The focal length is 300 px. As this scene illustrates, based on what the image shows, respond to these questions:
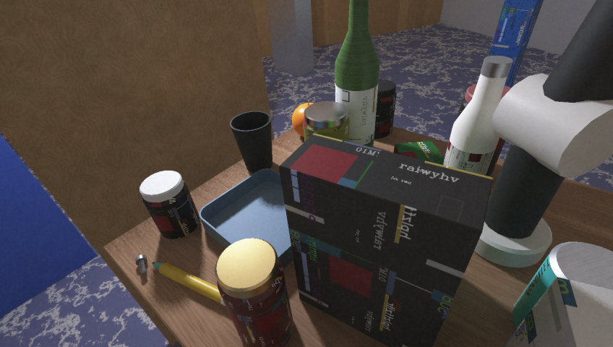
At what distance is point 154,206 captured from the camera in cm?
43.2

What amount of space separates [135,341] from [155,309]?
904 mm

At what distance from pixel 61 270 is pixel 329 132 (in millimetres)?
1418

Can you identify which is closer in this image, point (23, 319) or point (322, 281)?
point (322, 281)

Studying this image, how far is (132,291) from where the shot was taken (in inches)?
33.45

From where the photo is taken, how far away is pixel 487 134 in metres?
0.40

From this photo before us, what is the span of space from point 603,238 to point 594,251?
20.0 centimetres

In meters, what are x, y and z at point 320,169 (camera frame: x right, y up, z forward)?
(0.011, 0.003, 0.248)

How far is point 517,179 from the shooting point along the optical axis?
35.4 centimetres

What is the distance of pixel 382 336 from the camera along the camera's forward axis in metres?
0.33

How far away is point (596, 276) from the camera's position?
0.27 m

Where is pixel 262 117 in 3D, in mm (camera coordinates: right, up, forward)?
(-86, 108, 587)

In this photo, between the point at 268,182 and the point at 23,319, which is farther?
the point at 23,319

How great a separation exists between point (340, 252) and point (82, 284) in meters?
1.45

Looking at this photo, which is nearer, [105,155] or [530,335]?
[530,335]

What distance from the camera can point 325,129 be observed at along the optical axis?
49.7 cm

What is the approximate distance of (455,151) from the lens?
430 mm
